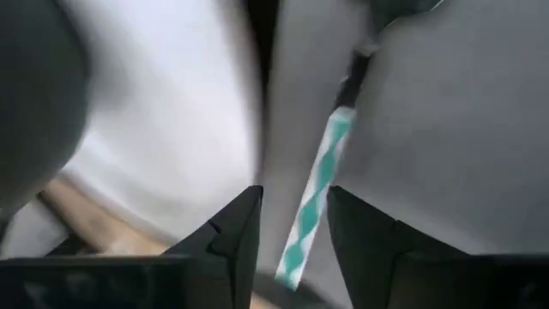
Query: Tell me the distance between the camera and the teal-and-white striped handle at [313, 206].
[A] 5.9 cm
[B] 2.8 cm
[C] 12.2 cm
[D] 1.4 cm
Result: C
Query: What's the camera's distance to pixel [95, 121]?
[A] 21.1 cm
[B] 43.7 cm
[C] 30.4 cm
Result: A
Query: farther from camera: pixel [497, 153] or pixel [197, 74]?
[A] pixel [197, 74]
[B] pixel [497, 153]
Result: A
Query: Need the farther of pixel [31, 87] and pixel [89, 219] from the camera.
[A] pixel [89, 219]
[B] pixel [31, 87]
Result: A
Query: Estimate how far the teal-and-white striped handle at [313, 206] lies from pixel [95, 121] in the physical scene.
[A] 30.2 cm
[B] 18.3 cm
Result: B
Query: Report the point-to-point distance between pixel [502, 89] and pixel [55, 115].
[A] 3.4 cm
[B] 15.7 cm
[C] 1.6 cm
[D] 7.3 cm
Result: B
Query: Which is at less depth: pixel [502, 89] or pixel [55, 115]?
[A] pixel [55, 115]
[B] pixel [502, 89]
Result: B
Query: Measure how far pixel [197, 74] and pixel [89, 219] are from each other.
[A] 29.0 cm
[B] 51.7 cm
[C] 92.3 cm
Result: B
